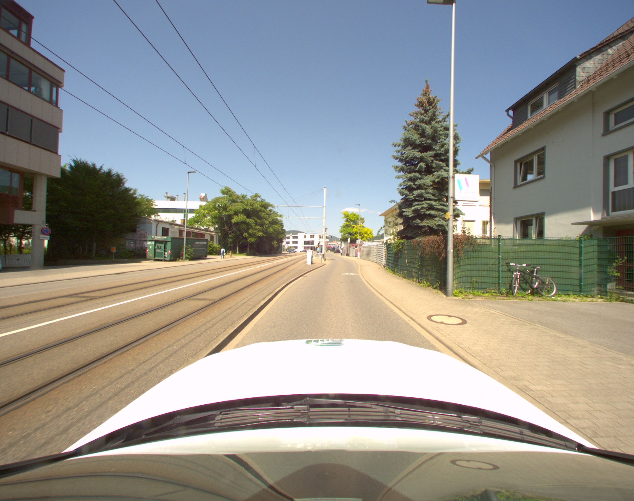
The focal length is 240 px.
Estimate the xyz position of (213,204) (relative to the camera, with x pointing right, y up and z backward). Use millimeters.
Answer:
(-19845, 8073, -43528)

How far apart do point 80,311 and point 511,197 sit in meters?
17.7

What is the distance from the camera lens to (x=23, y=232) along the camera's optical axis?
2373 centimetres

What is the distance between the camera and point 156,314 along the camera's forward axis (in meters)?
4.90

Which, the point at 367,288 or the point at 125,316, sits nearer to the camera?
the point at 125,316

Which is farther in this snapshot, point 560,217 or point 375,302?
point 560,217

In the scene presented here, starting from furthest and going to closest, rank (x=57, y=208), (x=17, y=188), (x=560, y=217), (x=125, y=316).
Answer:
(x=57, y=208), (x=17, y=188), (x=560, y=217), (x=125, y=316)

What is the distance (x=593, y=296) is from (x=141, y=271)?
21.4 meters

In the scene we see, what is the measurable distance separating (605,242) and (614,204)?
1.38 meters

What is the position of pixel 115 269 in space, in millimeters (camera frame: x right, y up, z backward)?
(-13268, -1285, -15289)

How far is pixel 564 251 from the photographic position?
24.8 ft

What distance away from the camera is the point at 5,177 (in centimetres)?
1855

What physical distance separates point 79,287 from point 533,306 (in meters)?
13.3

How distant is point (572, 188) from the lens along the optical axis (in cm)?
965

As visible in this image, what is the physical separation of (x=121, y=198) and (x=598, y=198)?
109ft

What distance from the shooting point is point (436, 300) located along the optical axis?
21.9 ft

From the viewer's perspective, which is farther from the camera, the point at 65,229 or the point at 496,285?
the point at 65,229

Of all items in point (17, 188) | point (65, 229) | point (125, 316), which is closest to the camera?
point (125, 316)

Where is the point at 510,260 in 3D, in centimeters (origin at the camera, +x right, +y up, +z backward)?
(603, -36, -758)

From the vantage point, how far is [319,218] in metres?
33.0

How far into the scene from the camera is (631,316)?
16.8 ft

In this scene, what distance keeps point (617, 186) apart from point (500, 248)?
5.24m

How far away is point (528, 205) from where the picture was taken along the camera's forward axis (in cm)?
1169
